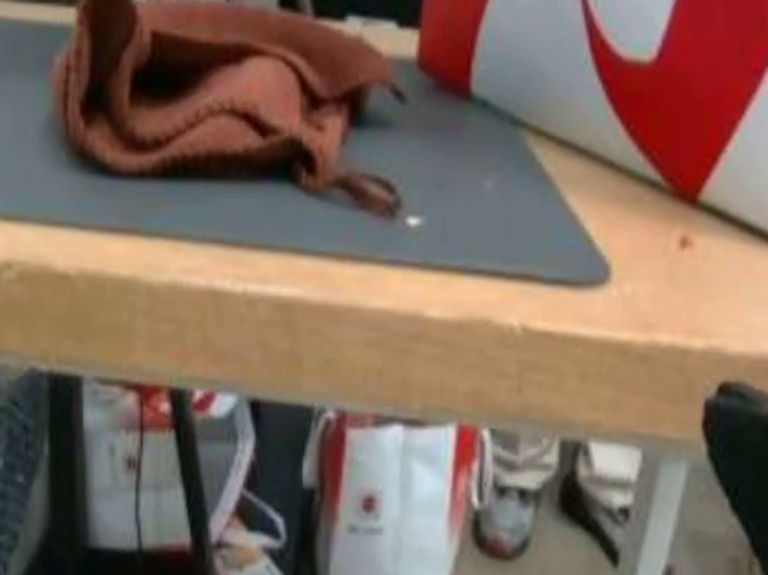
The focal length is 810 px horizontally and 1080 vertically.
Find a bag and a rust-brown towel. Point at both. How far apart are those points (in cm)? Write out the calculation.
Bag: at (394, 481), depth ≈ 131.1 cm
Rust-brown towel: at (167, 85), depth ≈ 36.2 cm
Difference in the image plane ≈ 31.2 cm
Depth difference = 131.1 - 36.2 = 94.9 cm
Straight-line distance = sqrt(difference in the image plane^2 + depth difference^2) = sqrt(31.2^2 + 94.9^2) = 99.9 cm
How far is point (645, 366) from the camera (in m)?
0.25
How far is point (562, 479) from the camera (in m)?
1.81
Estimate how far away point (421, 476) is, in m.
1.32
